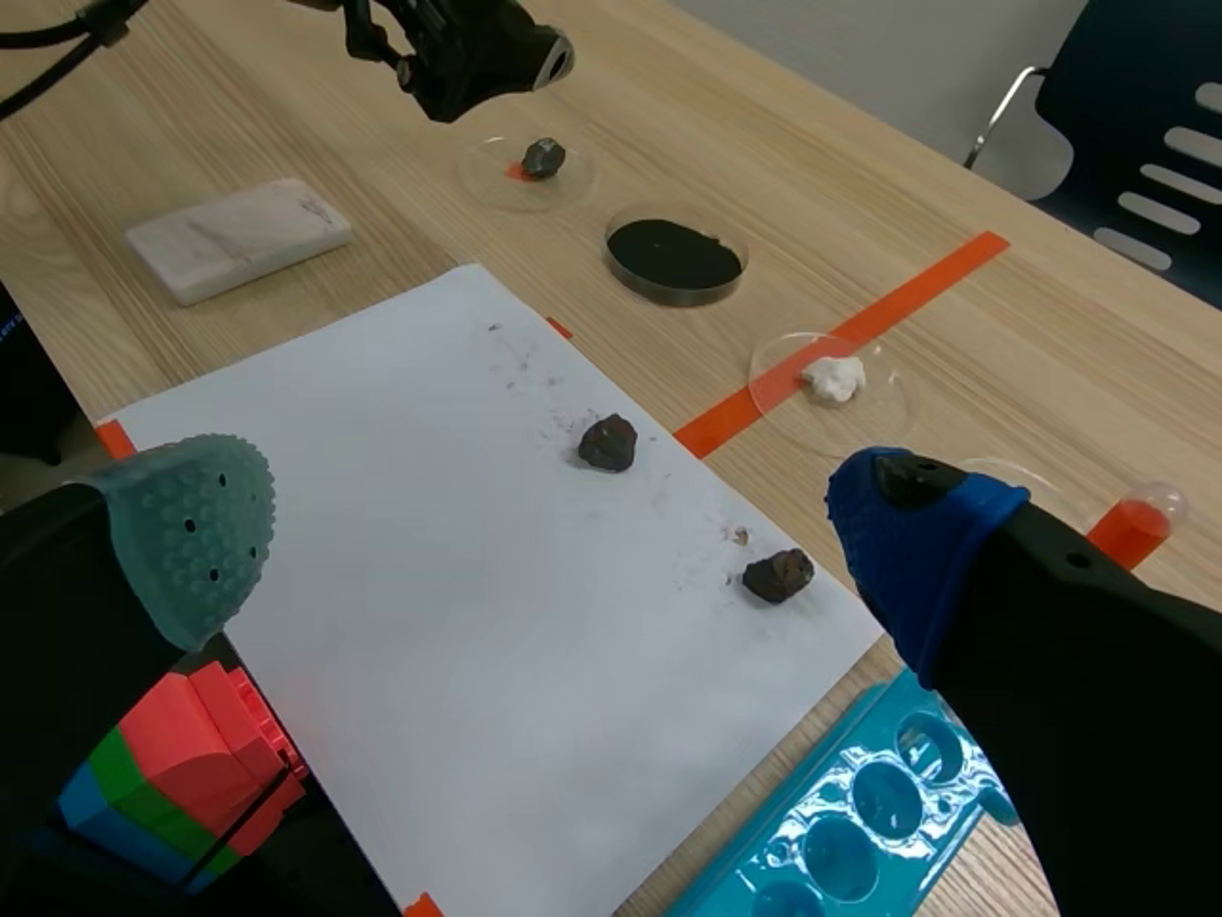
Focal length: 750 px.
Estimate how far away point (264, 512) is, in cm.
10.9
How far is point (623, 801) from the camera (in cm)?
26.6
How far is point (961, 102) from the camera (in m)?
1.154
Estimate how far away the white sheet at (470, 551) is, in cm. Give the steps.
Physical size ~ 21.4 cm
Edges: (292, 736), (623, 395)
Size in the image = sqrt((623 - 292)**2 + (736 - 395)**2) = 475 px
Distance from the camera = focal length * physical size / size in the image = 750 * 21.4 / 475 = 33.8 cm
